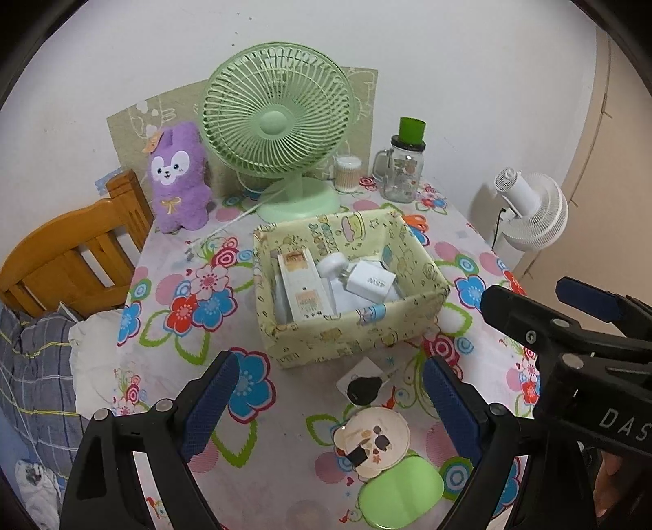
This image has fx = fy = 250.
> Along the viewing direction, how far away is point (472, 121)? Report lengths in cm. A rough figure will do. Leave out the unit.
52
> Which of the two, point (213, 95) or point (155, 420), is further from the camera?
point (213, 95)
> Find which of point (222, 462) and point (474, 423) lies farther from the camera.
point (222, 462)
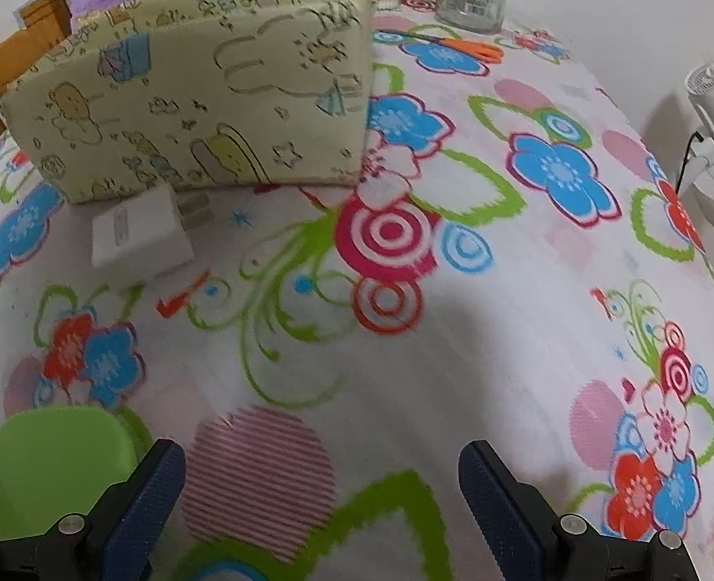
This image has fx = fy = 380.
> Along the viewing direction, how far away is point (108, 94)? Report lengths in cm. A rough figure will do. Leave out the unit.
13
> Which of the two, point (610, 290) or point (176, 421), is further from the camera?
point (610, 290)
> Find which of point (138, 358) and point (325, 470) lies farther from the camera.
point (138, 358)
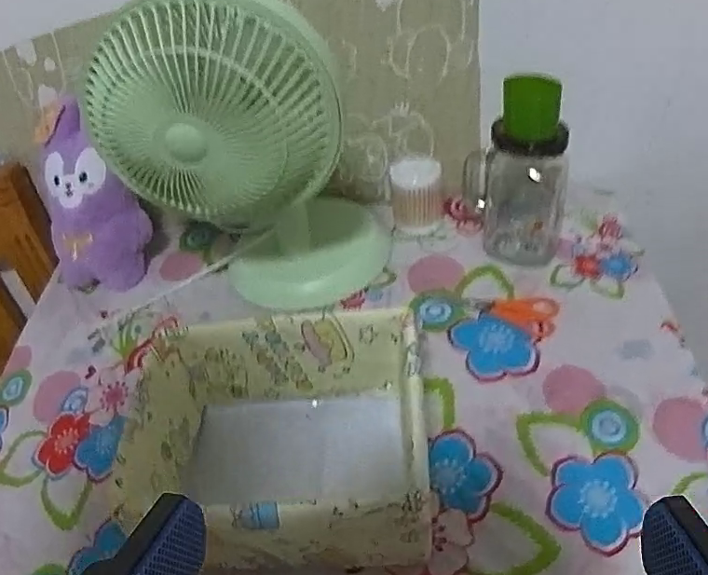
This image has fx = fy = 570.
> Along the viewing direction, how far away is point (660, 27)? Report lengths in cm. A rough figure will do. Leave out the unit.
52
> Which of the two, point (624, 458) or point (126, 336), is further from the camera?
point (126, 336)
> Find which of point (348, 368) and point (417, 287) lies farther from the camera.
point (417, 287)
